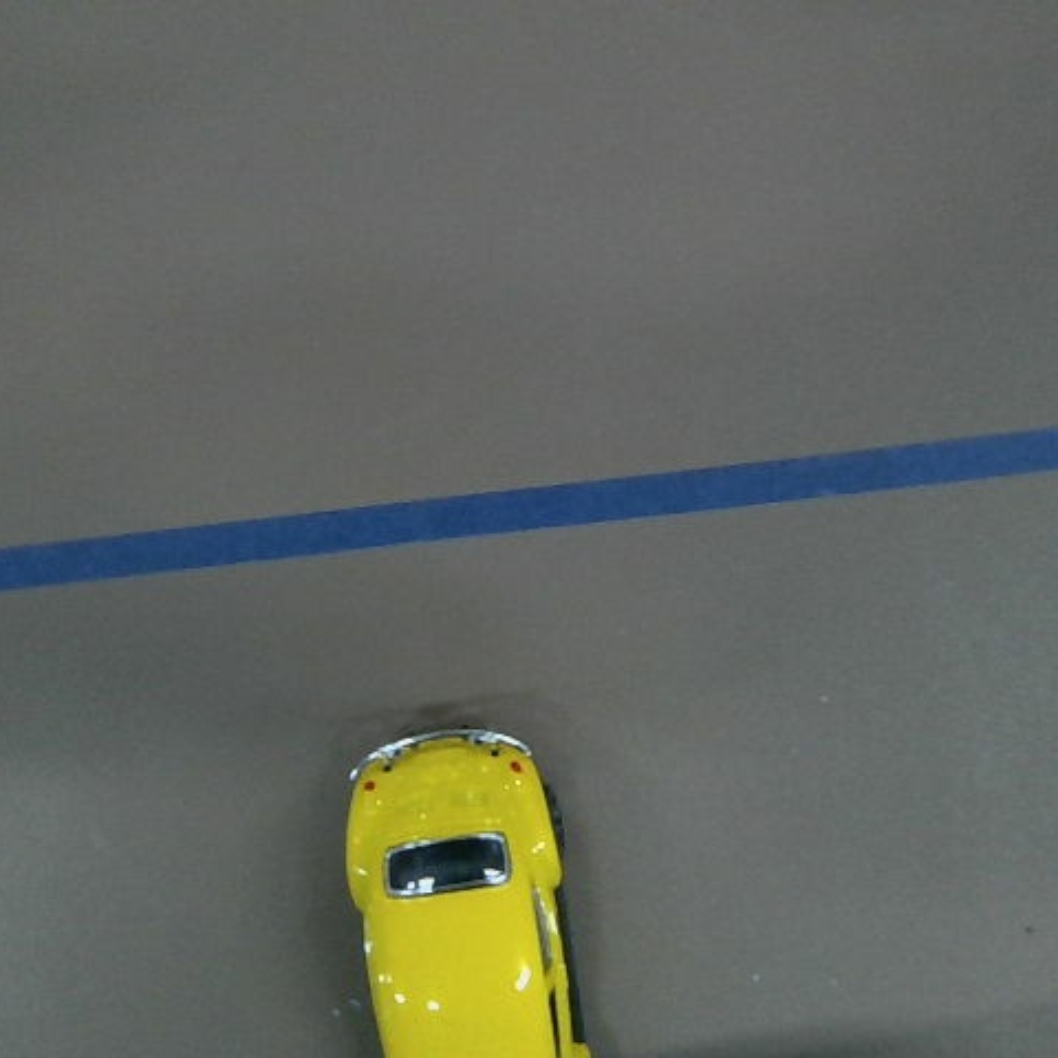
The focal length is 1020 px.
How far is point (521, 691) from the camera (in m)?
0.240
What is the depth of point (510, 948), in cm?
20.3
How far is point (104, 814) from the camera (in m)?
0.241
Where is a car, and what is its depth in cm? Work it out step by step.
Location: (450, 929)
Edge pixels: (363, 916), (561, 887)
Span in the image = √((561 − 363)² + (916 − 887)²) = 200 px
Physical span ≈ 4.2 cm
Distance = focal length × physical span / span in the image = 1020 × 4.2 / 200 = 21.4 cm
